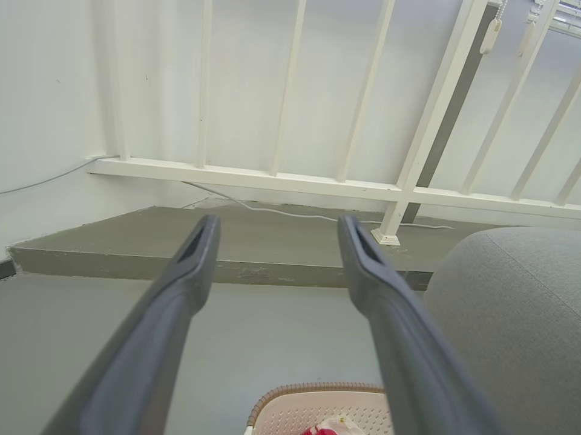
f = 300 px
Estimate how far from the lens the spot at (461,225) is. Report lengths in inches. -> 47.1 inches
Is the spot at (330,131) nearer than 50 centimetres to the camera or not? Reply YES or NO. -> NO
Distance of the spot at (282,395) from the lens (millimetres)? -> 429 millimetres
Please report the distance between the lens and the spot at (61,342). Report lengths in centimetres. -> 55.6 centimetres
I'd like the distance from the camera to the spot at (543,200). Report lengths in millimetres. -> 1072 millimetres
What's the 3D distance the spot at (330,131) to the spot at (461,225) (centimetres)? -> 64.5 centimetres
